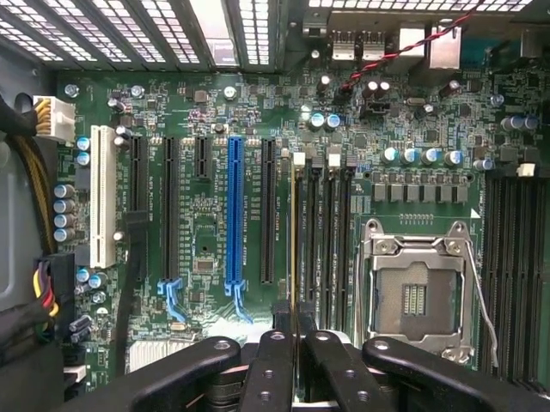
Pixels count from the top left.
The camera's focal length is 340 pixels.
distance from camera to point [367, 289] (mm)? A rough figure will do. Answer in a sentence. -> Point [367, 289] is at a depth of 216 mm.
Guess how far point [547, 190] is from the lens. In mm, please. A rough figure will do. Answer in a sentence. -> Point [547, 190] lies at roughly 216 mm from the camera.
What's the depth to the empty processor socket @ [416, 296] (mm)? A rough figure will do. Answer in a sentence. -> Measured from the camera, the empty processor socket @ [416, 296] is 216 mm away.
Tell me if point [500, 20] is beyond 290 mm from the camera. Answer yes or no. -> No
Give the depth of point [345, 64] relative to the camera. In mm, please. A rough figure will do. Answer in a sentence. -> Point [345, 64] lies at roughly 204 mm from the camera.
